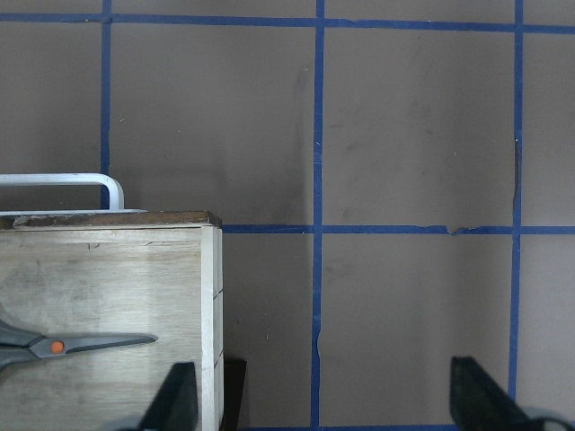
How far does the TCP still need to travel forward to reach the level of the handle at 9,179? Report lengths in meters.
about 0.173 m

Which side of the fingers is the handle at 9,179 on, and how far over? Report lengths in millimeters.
left 235 mm

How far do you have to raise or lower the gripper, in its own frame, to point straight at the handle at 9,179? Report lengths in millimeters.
up 70 mm

